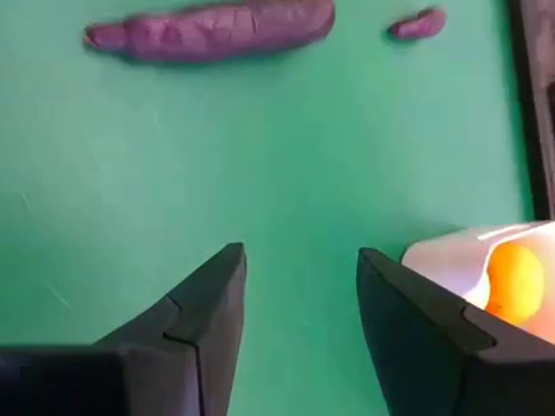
[request] Which sideways nudge to the long purple eggplant seen at <269, 23> is the risky one with the small eggplant seen at <419, 27> nearby, left or right from the camera's view?
[reply] right
[request] Suppose a robot labels objects in order along a horizontal pass, and the long purple eggplant seen at <269, 23> gets a later label than the small eggplant seen at <419, 27>. Did it start at the left or right?
[reply] right
